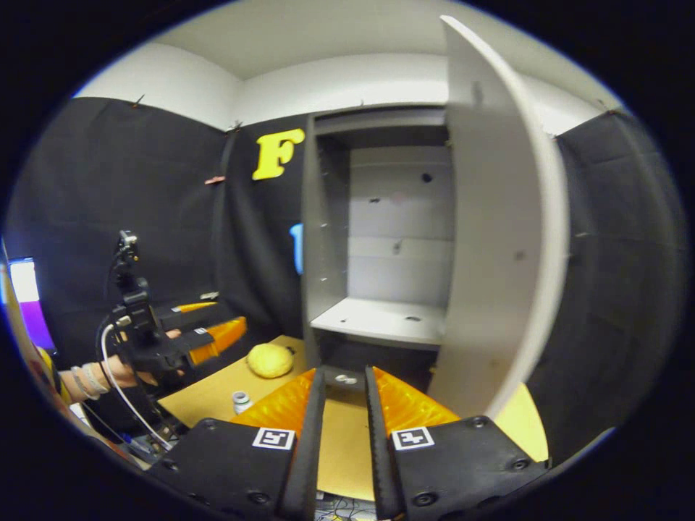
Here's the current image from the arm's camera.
please estimate depth for the spot at <296, 216>
=> 93.4 centimeters.
Could you check which is nearer to the camera, the spot at <236, 222> or the spot at <344, 163>?
=> The spot at <344, 163>.
Distance of the spot at <372, 191> from the lens?
=> 71.0 centimeters.
